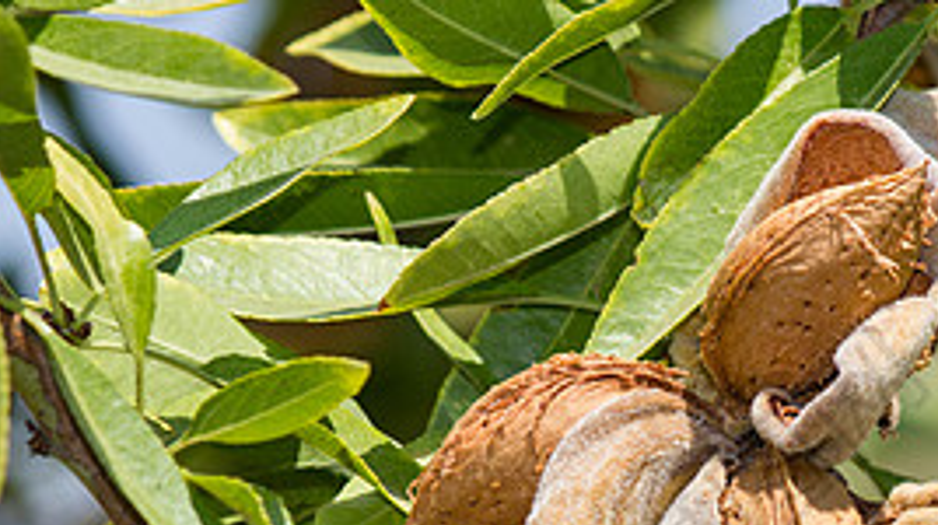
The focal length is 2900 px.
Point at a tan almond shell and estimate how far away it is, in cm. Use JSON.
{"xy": [516, 449], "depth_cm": 30.9}
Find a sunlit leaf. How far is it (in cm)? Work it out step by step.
Pixel: (733, 187)
Edge pixels: (589, 348), (894, 26)
Size in pixels = √((894 - 589)² + (348 - 26)²) = 444 px
Real size ≈ 5.0 cm
Distance from the camera = focal length × real size / size in pixels = 2900 × 5.0 / 444 = 32.7 cm
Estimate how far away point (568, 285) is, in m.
0.362
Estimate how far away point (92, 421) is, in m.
0.299
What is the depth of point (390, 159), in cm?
38.1
